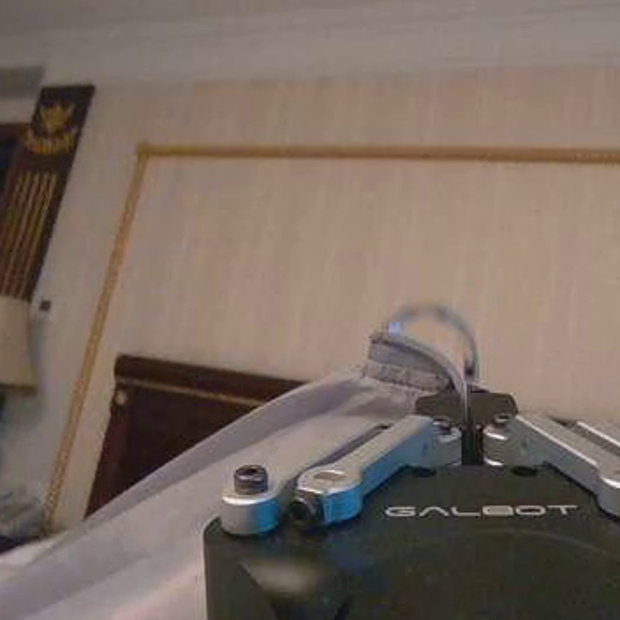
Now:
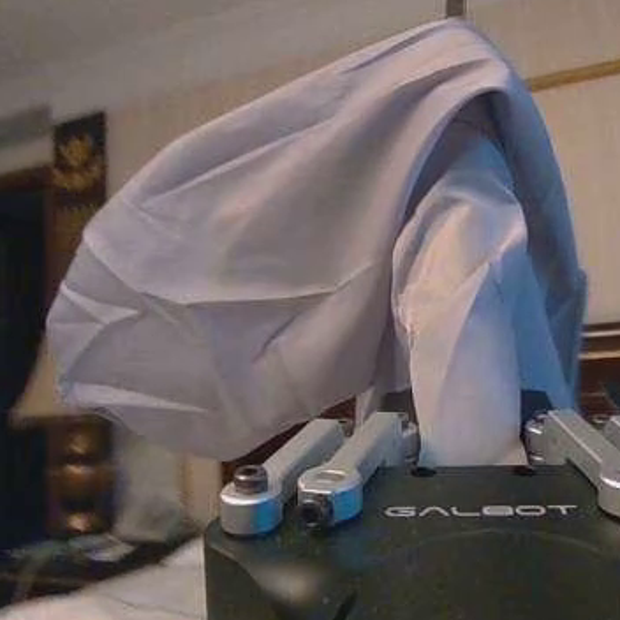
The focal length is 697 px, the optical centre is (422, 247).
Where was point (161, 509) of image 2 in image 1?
[19, 501]
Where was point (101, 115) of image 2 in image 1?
[90, 88]
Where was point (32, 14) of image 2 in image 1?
out of view
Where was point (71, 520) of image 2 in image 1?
out of view
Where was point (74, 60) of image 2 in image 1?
[79, 29]
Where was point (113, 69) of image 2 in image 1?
[114, 47]
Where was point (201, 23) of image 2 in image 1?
[209, 22]
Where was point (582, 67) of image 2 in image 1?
[564, 149]
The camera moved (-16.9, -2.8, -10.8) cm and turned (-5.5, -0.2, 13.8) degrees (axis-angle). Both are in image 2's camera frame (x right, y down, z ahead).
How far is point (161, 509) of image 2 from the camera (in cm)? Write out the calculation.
Same point in image 1: (19, 501)
Lens distortion: small
With the camera's turn undone = (19, 501) rotated by (5.5, 0.2, -13.8) degrees = (98, 512)
Parallax in x = 98 - 161 = -63 px
Pixels from centre = 98 - 422 = -324 px
Depth = (focal length * move right - pixels from centre * move ahead) / parallax = (697 * (-16.9) - (-324) * (-10.8)) / (-63) = (-11779.3 - 3499.2) / (-63) = -15278.5 / (-63) = 242.5 cm
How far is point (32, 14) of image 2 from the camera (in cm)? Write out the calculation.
Same point in image 1: out of view, so can't triangulate
Estimated depth ~ 260.9 cm
